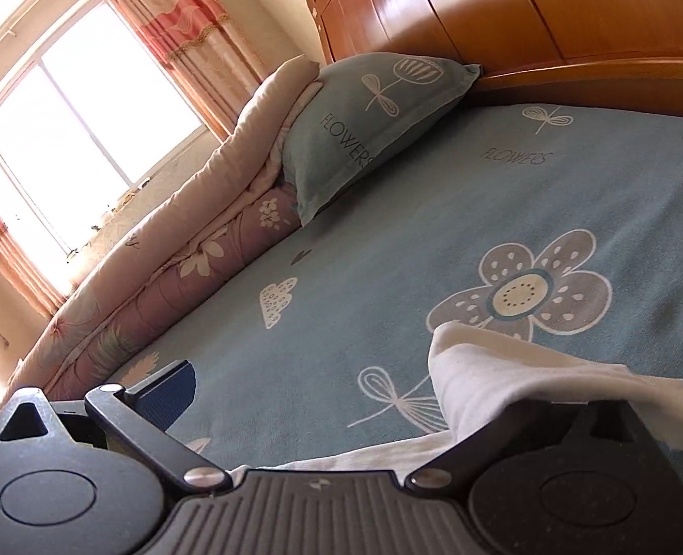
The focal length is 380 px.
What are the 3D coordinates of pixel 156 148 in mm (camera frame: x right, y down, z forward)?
(-1185, -842, 2187)

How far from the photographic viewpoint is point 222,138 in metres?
2.082

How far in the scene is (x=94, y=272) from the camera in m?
0.804

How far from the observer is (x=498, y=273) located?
0.321 meters

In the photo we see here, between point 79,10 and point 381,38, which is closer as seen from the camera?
point 381,38

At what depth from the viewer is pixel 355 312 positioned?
0.413 m

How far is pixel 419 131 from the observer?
67.9 cm

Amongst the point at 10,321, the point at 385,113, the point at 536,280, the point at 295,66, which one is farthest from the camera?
the point at 10,321

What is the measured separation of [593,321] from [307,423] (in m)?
0.244

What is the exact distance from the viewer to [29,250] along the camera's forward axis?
6.336 ft

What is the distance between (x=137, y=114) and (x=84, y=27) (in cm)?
82.3

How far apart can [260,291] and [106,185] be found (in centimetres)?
219.7

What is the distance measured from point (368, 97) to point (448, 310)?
1.569 feet

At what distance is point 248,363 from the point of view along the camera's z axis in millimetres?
463

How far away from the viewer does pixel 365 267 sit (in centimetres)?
47.4

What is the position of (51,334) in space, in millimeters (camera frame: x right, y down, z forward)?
(-758, 152, 796)

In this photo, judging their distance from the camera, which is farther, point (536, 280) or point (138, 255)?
point (138, 255)
